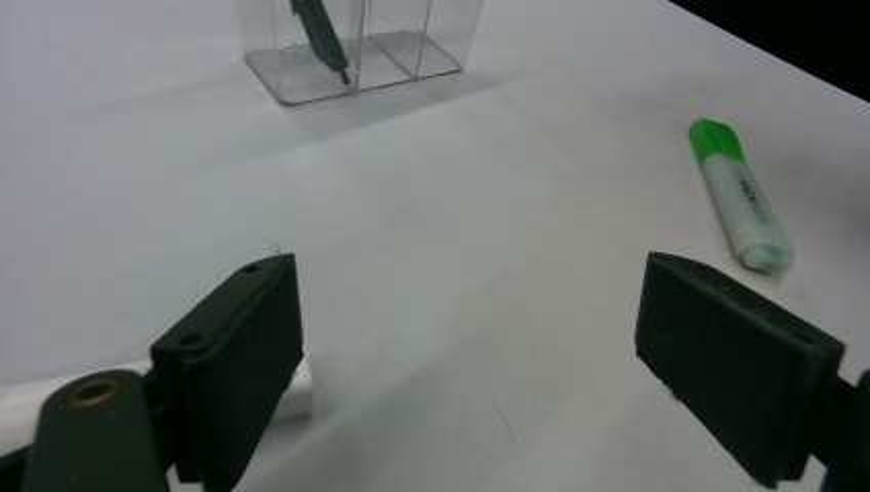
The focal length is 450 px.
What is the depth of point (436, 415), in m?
0.14
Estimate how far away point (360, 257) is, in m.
0.18
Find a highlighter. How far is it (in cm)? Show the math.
Location: (741, 201)
Opposite edges: (716, 208), (759, 187)
Size in pixels = √((759 - 716)² + (208 - 187)²) = 48 px
Real size ≈ 2.7 cm
Distance from the camera = focal length × real size / size in pixels = 450 × 2.7 / 48 = 25.3 cm
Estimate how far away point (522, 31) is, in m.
0.36
